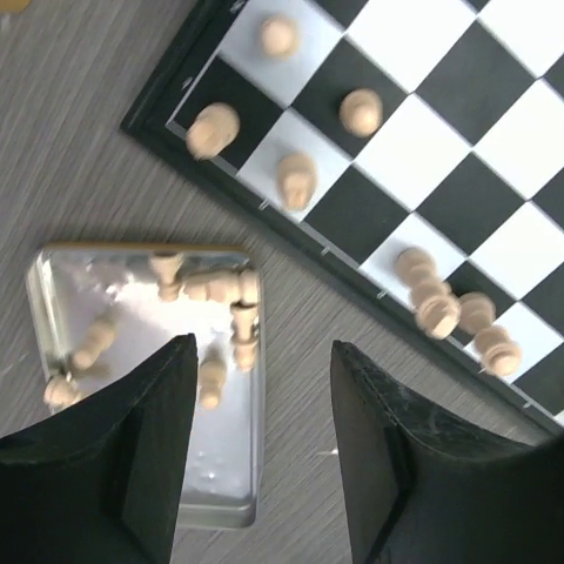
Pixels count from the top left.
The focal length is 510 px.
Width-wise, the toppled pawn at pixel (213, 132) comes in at 0.6 in.
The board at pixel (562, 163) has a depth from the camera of 8.4 in.
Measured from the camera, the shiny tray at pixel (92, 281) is 10.6 in away.
